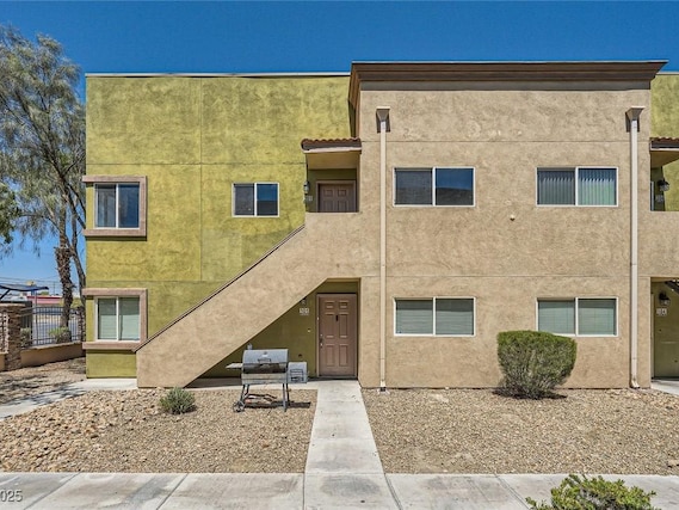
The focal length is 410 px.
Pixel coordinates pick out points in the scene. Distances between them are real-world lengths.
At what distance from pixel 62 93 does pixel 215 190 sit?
34.9 feet

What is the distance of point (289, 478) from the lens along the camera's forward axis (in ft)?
19.2

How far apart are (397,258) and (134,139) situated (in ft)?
28.6

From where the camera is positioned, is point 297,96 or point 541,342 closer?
point 541,342

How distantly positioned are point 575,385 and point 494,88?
797cm

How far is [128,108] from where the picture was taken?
12515 millimetres

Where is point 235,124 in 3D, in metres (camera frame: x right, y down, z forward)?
(-3.15, -3.94, 12.49)

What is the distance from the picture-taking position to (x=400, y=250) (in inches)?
422

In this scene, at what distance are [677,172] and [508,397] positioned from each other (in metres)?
8.84

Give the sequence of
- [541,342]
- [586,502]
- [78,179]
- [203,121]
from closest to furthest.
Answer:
1. [586,502]
2. [541,342]
3. [203,121]
4. [78,179]

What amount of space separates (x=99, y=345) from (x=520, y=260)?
12157 mm

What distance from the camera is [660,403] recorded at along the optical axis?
9484 millimetres

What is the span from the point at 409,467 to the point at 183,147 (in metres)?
10.7

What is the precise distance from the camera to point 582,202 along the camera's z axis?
10805mm

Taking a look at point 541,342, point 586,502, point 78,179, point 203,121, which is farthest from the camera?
point 78,179

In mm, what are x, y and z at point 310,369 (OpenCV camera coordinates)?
(-848, 3384, 12197)

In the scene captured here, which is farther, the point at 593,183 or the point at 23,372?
the point at 23,372

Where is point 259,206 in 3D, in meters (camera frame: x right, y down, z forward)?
(-2.43, -1.49, 12.52)

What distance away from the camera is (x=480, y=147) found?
10.9 m

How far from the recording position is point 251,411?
8955mm

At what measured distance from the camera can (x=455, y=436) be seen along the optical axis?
7438 mm

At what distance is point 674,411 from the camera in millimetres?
8897

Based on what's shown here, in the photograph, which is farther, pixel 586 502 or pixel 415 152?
pixel 415 152
